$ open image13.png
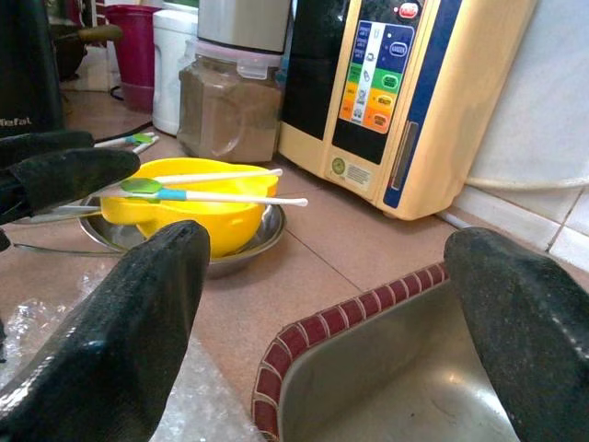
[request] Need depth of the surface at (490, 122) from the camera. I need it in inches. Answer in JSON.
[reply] {"value_in": 17.6}
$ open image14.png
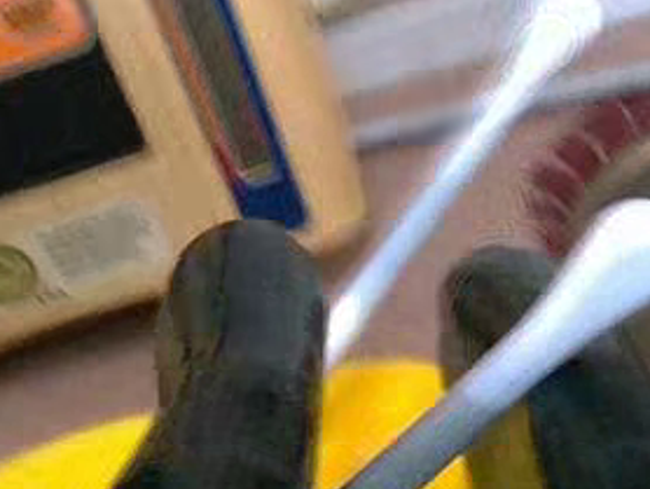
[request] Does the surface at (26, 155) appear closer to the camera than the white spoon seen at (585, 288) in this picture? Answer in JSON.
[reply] {"value": false}
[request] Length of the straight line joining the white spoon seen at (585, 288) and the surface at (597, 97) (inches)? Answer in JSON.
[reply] {"value_in": 11.1}
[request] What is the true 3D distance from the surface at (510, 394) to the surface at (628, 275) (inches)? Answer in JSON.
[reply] {"value_in": 0.5}
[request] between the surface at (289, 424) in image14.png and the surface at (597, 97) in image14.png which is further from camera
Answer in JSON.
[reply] {"value": "surface at (597, 97) in image14.png"}
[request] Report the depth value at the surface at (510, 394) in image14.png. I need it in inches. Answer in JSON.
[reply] {"value_in": 2.9}
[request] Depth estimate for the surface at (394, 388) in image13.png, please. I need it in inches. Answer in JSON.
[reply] {"value_in": 14.8}
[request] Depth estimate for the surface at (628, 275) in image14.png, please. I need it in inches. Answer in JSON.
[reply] {"value_in": 2.8}
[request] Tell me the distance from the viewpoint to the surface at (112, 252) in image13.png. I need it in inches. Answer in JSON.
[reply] {"value_in": 10.9}
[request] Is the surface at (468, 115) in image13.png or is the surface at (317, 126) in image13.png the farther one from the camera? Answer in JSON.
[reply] {"value": "surface at (317, 126) in image13.png"}
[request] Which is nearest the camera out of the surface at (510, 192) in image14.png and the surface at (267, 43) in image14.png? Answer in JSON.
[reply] {"value": "surface at (267, 43) in image14.png"}
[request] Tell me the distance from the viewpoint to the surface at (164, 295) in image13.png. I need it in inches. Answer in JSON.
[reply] {"value_in": 2.8}
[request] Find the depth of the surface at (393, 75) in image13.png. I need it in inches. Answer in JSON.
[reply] {"value_in": 13.9}
